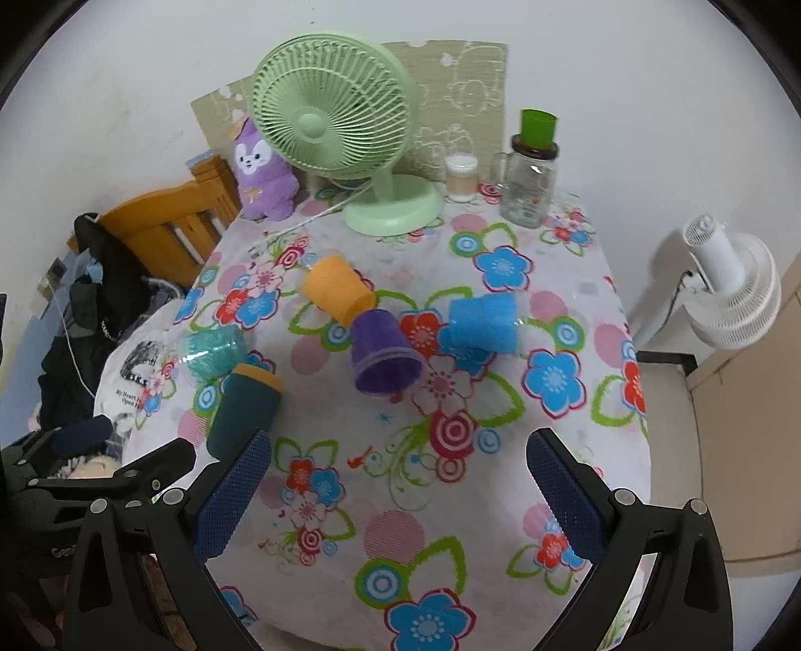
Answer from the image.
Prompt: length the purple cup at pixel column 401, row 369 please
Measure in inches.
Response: 3.6

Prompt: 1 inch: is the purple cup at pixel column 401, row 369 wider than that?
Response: yes

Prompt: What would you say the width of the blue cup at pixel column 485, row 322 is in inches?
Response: 2.8

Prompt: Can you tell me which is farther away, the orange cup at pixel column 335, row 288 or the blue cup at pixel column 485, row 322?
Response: orange cup

